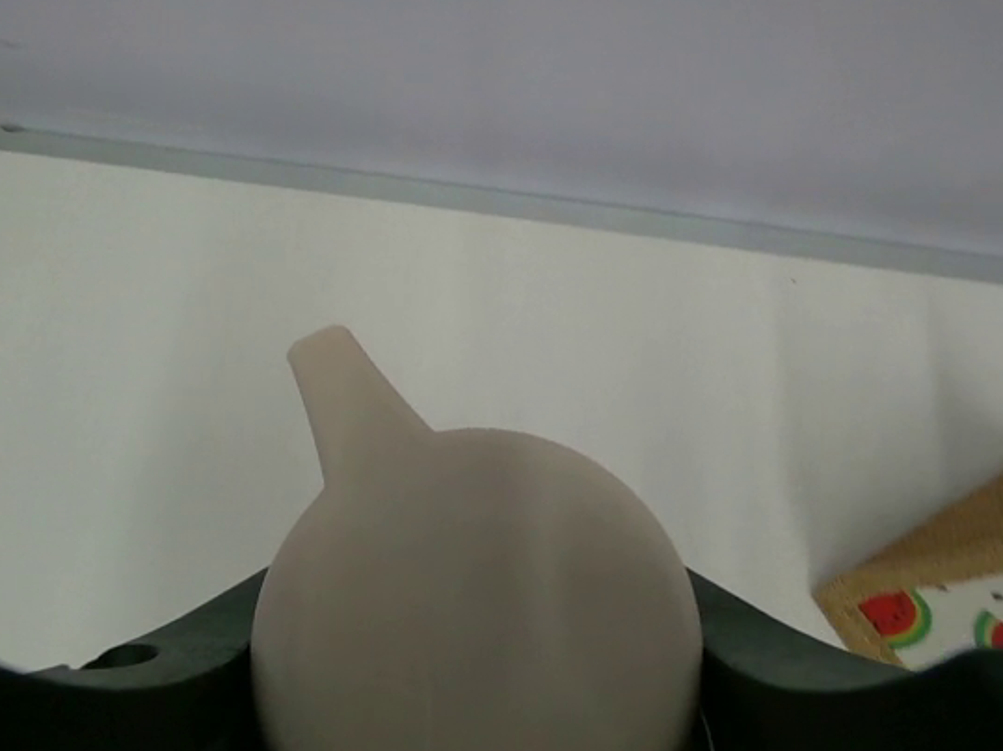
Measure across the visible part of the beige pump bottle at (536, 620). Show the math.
Real size ≈ 4.8 cm
Opposite edges: (264, 585), (700, 642)
Size in the image = √((700 − 264)² + (642 − 585)²) = 440 px
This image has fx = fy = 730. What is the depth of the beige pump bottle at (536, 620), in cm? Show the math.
Depth = focal length × real size ÷ size in the image = 730 × 4.8 ÷ 440 = 8.0 cm
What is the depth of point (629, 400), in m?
0.316
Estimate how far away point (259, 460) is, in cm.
29.3
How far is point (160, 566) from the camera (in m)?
0.275
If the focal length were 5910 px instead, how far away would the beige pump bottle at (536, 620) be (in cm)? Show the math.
Depth = focal length × real size ÷ size in the image = 5910 × 4.8 ÷ 440 = 64.5 cm
